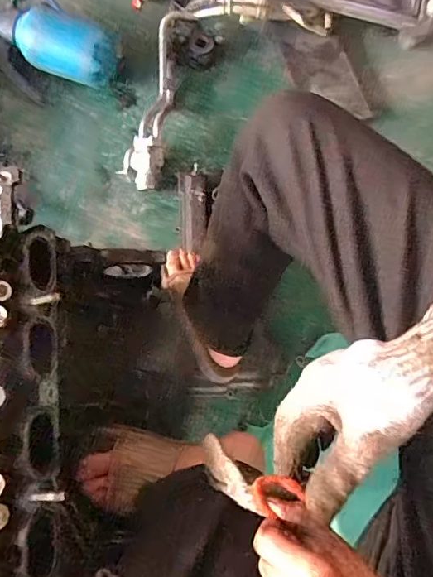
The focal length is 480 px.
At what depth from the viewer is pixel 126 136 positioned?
109.1 cm

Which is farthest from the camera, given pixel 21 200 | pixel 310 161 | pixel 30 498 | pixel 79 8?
pixel 79 8

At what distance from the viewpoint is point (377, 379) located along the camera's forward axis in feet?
1.11

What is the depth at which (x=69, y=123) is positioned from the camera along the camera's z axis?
1091 mm

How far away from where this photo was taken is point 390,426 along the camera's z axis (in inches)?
12.86

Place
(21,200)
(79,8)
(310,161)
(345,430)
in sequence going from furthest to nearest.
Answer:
(79,8) → (21,200) → (310,161) → (345,430)

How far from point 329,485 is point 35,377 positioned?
0.929 ft

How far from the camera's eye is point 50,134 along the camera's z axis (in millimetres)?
1081

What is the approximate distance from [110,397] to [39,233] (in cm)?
31.1

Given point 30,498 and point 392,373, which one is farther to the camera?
point 30,498

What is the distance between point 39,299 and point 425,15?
1193 mm

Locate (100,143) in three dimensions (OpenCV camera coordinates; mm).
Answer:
(-271, -338, 1081)

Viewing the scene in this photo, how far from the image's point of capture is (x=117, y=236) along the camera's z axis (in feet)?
3.45

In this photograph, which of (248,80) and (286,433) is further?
(248,80)

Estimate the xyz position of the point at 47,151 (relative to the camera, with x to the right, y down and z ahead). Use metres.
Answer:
(-0.392, -0.319, 1.074)

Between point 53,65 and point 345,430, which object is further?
point 53,65

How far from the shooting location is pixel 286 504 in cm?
34.1

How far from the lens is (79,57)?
103.3 centimetres

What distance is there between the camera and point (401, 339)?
355 mm

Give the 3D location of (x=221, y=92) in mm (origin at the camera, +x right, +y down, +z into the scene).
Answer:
(11, -489, 1156)

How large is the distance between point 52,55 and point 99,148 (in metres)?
0.23

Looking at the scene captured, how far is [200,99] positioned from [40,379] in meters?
0.89

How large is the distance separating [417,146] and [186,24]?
0.65 m
